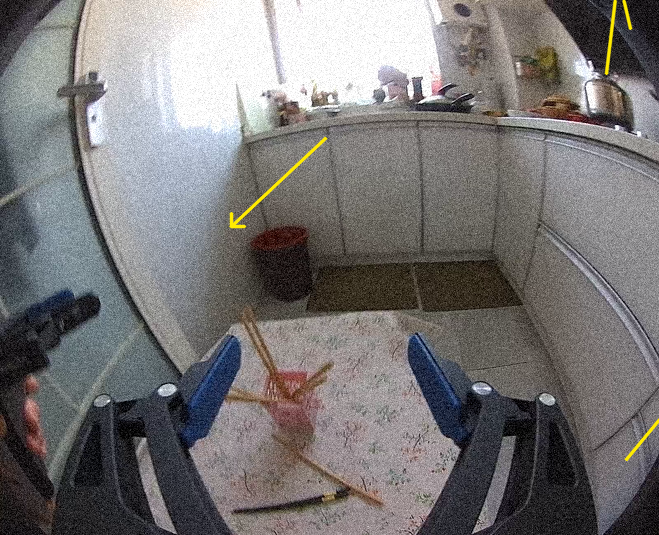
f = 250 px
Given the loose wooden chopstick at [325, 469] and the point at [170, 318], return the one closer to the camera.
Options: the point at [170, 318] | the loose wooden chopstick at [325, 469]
the loose wooden chopstick at [325, 469]
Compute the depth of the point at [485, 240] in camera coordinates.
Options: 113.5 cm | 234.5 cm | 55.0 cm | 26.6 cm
113.5 cm
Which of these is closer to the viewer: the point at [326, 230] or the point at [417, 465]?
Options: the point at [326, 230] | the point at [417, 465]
the point at [417, 465]
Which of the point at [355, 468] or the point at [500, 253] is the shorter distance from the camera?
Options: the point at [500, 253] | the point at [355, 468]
the point at [355, 468]
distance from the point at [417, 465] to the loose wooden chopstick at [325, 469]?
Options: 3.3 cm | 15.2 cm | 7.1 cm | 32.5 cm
15.2 cm
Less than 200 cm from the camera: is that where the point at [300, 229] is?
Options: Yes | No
Yes
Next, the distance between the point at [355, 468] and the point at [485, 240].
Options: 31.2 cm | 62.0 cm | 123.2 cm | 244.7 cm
123.2 cm
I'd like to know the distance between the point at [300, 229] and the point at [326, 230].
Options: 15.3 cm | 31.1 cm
15.3 cm
